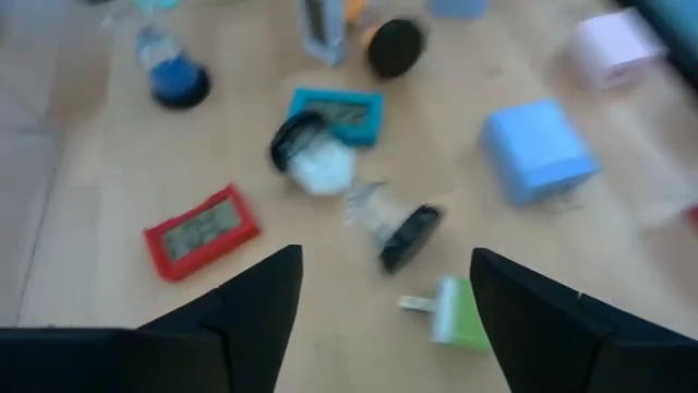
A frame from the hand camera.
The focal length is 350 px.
- Can you tell how far the blue plug block @ (541, 157) is from the camera?
(a) 35.7cm
(b) 62.6cm
(c) 20.4cm
(d) 11.6cm
- (c)
- Relative to the gripper, how far over to the left or right is the blue plug block @ (541, 157)?
(a) 9.9cm left
(b) 9.9cm right
- (b)
- How much space is there between your fingertips and the small green charger block @ (456, 323)?
(a) 7.6cm
(b) 3.6cm
(c) 1.7cm
(d) 0.8cm
- (a)
